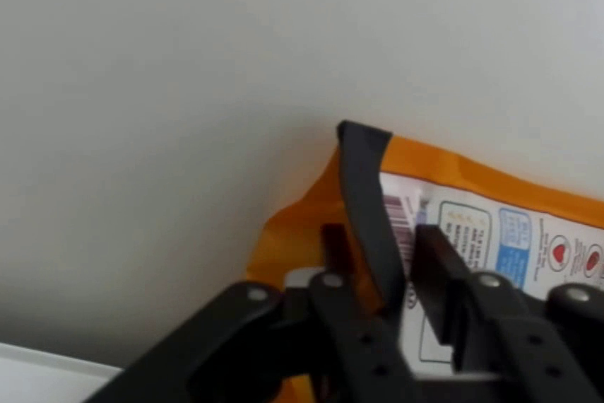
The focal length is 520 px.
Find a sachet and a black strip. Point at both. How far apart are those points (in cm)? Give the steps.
Sachet: at (535, 251), depth ~ 19.8 cm
Black strip: at (369, 208), depth ~ 15.7 cm
Offset across the image ~ 7.2 cm
Depth offset = 19.8 - 15.7 = 4.1 cm
Total distance = sqrt(offset across the image**2 + depth offset**2) = sqrt(7.2**2 + 4.1**2) = 8.3 cm
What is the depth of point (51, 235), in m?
0.170
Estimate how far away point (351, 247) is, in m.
0.158
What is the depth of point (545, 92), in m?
0.189
